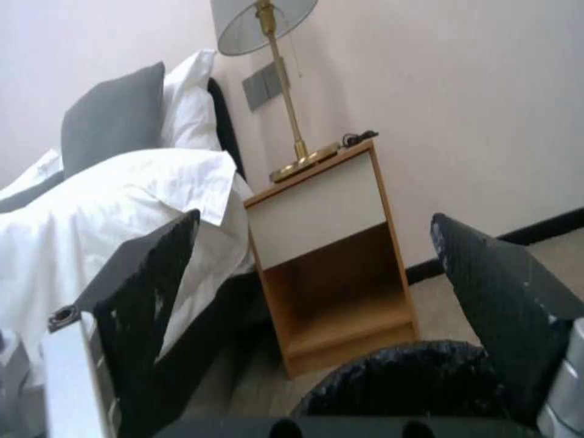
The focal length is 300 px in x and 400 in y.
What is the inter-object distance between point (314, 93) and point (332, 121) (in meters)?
0.100

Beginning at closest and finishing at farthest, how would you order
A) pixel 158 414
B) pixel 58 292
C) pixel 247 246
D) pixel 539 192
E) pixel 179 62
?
pixel 58 292
pixel 158 414
pixel 247 246
pixel 539 192
pixel 179 62

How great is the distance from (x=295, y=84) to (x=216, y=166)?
22.83 inches

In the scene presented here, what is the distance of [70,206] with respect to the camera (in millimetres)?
425

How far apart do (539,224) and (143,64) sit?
1.501 metres

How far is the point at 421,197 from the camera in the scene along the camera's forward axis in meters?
1.031

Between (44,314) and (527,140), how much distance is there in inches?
47.88

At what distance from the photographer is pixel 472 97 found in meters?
0.949

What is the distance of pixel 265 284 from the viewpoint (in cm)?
86.1

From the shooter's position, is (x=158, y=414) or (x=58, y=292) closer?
(x=58, y=292)

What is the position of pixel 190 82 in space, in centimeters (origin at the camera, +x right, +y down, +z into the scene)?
(-34.8, -35.7, 100.4)

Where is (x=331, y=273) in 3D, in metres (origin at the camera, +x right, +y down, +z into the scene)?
(0.141, 0.139, 1.093)

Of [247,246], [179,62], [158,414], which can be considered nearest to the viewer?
[158,414]

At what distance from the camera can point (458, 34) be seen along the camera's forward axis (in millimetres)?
932

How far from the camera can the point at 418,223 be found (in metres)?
1.046

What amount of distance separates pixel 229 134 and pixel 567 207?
1.153 metres

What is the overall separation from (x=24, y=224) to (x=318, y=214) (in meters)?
0.582

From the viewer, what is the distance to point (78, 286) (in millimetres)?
379

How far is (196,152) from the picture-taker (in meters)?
0.625

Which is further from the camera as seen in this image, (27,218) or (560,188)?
(560,188)

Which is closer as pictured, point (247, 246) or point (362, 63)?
point (247, 246)

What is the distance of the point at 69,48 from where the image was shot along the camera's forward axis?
4.074 ft

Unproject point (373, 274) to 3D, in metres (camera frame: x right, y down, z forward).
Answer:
(0.286, 0.138, 1.065)
